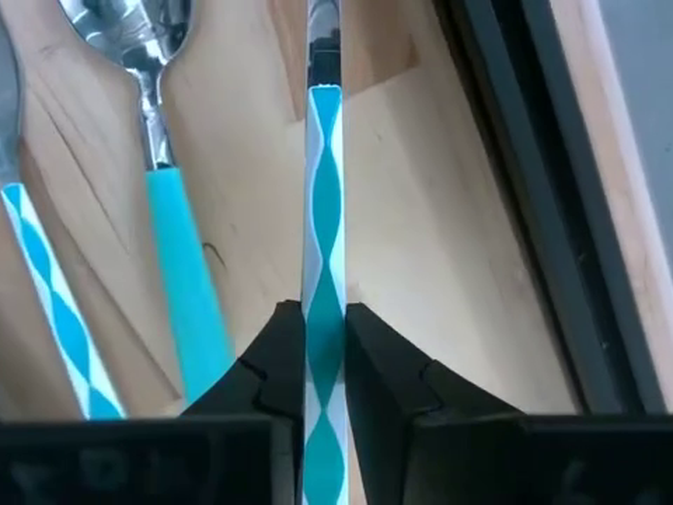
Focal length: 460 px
Which has the lower depth value, the teal-and-white striped handle at (321, 211) or the spoon at (147, 97)?
teal-and-white striped handle
Give me the range from the camera to the point at (14, 407). Measure in centimeters. Digits only.
16.2
From the camera's point of view, which is nearer: the point at (634, 345) or the point at (59, 114)?
point at (59, 114)
For the point at (68, 32) and the point at (387, 460), whose distance to the camera is larger?
point at (68, 32)
